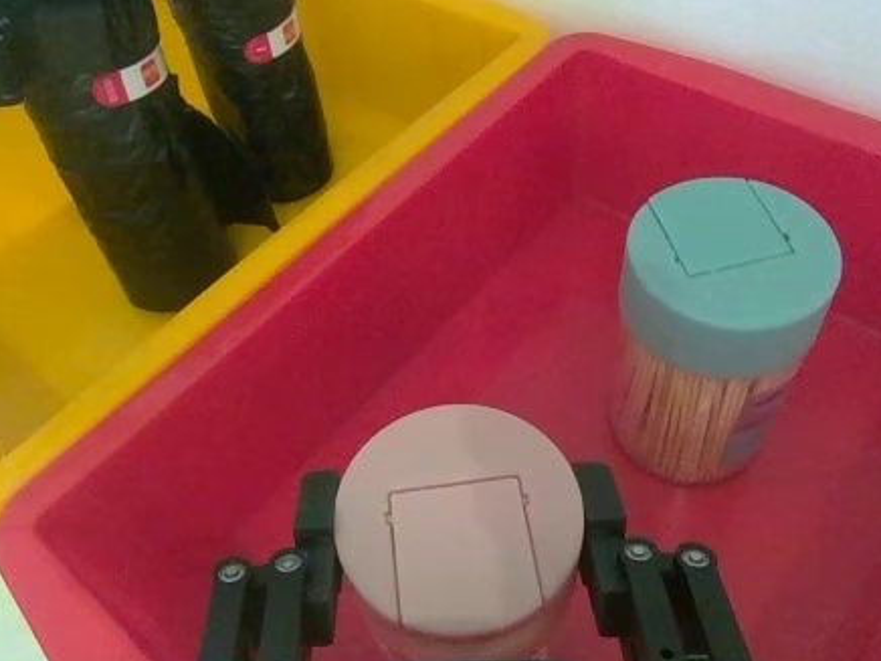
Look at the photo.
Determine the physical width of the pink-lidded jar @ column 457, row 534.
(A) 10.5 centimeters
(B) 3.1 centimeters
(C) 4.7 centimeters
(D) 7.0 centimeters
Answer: C
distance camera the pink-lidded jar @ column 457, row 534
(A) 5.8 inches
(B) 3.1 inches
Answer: A
